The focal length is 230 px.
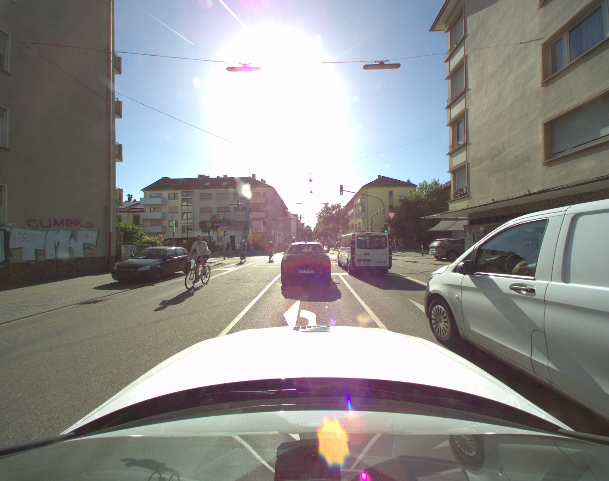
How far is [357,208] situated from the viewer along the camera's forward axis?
5353cm

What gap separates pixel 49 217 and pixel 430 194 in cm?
4981

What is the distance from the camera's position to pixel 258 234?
148ft

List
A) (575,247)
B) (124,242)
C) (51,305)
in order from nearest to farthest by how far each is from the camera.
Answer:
(575,247) < (51,305) < (124,242)

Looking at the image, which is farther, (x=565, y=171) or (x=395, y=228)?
(x=395, y=228)

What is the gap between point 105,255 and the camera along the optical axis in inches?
475

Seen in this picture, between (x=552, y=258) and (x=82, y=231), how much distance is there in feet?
51.6

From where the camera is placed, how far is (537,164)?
8.23 m

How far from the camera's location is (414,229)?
37096mm

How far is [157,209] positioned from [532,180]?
5393 cm

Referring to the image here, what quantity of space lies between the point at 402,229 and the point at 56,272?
40345 millimetres

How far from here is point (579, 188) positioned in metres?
6.61

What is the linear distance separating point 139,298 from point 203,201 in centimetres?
4296

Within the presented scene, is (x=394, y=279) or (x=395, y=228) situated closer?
(x=394, y=279)

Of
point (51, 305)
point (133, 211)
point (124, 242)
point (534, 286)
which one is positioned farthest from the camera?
point (133, 211)

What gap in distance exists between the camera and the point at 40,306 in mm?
5857

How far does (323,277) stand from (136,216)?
51.8 metres

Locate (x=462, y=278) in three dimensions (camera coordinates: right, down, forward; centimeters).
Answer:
(202, 51, 300)

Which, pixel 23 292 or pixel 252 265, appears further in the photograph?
pixel 252 265

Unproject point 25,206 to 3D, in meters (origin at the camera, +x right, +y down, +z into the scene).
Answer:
(-10.86, -1.25, 8.72)

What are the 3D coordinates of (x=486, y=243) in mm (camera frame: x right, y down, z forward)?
(2114, 48, 2705)

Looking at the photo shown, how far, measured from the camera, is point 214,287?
8046 mm

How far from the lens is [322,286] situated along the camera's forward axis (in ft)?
25.3
